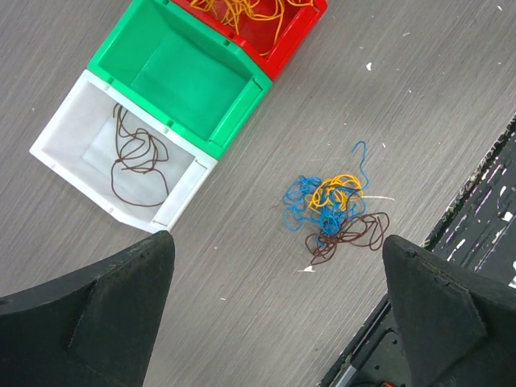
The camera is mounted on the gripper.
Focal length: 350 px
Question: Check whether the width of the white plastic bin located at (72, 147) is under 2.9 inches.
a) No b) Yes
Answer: a

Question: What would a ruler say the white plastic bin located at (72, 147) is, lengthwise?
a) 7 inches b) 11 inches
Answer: a

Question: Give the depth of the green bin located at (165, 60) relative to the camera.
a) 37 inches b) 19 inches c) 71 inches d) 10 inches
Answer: b

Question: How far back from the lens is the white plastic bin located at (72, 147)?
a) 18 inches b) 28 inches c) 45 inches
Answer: a

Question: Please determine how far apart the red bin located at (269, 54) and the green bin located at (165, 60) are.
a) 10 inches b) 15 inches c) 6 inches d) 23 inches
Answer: c

